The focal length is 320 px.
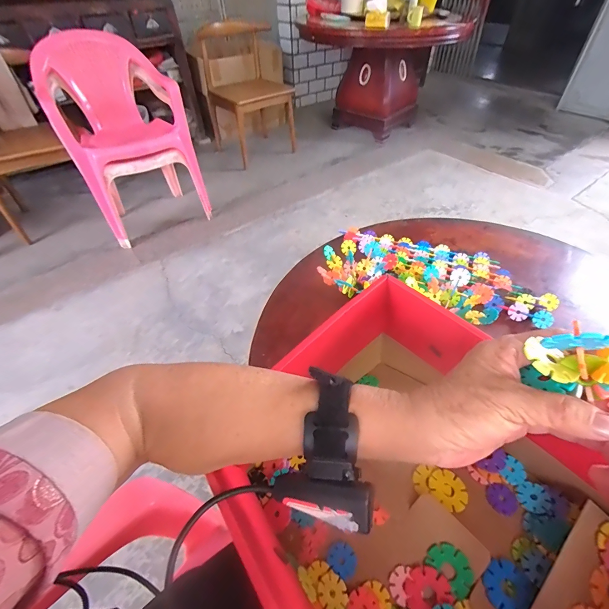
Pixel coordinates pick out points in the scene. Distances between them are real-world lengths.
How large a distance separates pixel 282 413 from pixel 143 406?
96 mm

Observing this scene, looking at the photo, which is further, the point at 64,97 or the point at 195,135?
the point at 195,135

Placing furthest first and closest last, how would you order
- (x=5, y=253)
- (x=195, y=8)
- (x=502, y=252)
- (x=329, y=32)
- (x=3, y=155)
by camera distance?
1. (x=195, y=8)
2. (x=329, y=32)
3. (x=5, y=253)
4. (x=3, y=155)
5. (x=502, y=252)

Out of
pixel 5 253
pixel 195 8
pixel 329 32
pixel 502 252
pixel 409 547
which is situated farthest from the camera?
pixel 195 8

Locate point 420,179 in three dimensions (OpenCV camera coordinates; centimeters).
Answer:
(70.2, -75.4, 190.3)

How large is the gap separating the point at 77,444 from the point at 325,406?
0.15 m

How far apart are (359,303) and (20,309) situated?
5.323 ft

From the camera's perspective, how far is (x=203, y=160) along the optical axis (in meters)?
2.20

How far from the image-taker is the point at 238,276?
4.742 ft

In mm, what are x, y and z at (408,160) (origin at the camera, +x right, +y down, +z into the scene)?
(691, -956, 2094)

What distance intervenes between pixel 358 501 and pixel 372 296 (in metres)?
0.21

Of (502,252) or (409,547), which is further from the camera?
(502,252)

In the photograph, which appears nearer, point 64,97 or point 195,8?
point 64,97

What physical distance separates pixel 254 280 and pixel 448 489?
3.879 feet

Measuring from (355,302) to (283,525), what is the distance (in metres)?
0.26

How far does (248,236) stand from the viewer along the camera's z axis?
1.62m

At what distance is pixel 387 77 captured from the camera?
2009mm

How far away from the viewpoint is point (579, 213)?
1.58m

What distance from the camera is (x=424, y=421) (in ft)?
0.65

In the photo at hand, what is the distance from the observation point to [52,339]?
126.3 centimetres

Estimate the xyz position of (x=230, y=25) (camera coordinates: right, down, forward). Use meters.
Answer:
(-0.409, -1.546, 1.778)

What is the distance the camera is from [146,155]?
1345 mm

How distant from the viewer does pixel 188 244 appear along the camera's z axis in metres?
1.57
